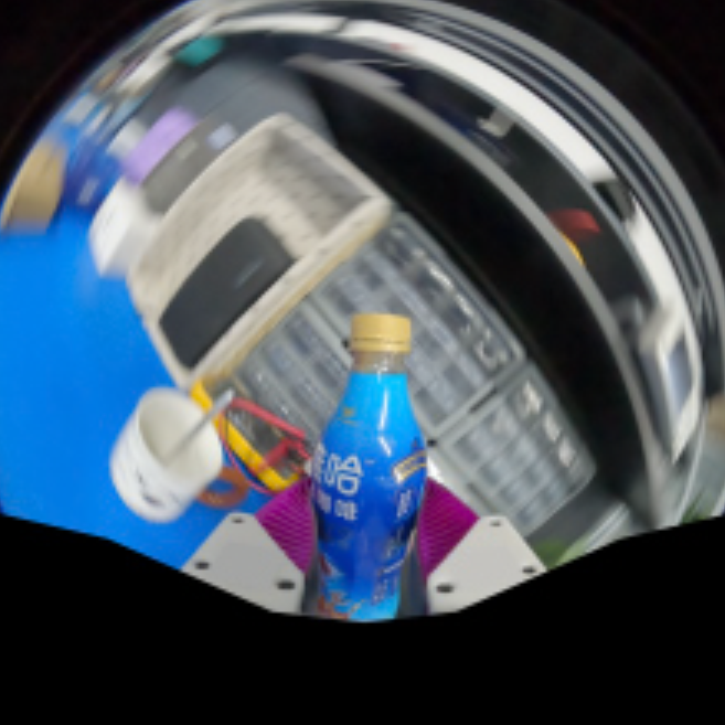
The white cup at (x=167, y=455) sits 187 mm from the camera.
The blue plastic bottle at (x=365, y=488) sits 98 mm from the camera.
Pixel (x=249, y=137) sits 299 mm from the camera.
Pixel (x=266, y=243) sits 307 mm from the camera.
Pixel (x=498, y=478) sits 397 mm from the camera.
